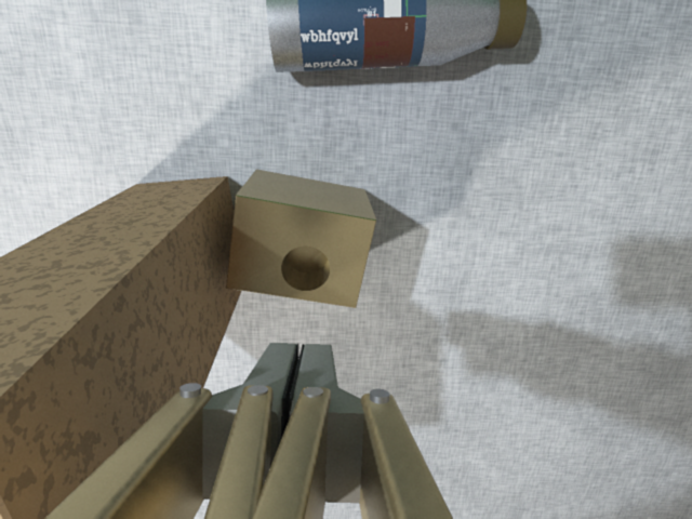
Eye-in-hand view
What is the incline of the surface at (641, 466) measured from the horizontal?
0 degrees

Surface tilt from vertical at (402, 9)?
82 degrees

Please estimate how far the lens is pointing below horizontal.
68 degrees

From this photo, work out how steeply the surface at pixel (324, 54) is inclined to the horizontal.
44 degrees

